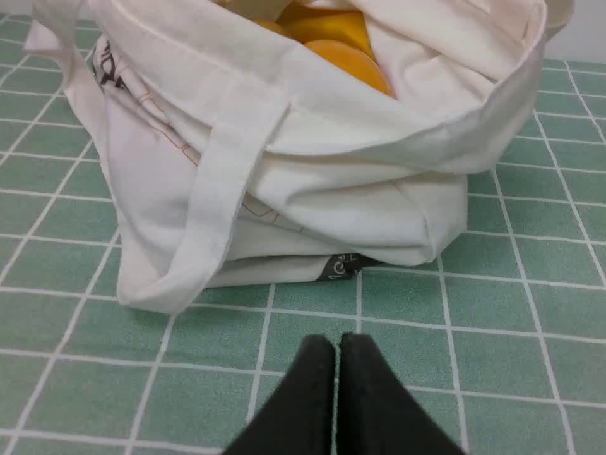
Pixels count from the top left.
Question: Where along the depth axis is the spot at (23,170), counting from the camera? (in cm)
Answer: approx. 39.2 centimeters

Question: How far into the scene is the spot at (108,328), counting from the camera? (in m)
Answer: approx. 0.296 meters

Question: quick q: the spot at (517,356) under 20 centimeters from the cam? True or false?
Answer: false

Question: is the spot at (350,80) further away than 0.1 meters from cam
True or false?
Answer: true

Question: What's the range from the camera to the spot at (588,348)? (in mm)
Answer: approx. 297 millimeters

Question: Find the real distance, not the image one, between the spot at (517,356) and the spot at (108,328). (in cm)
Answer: approx. 21.1 centimeters

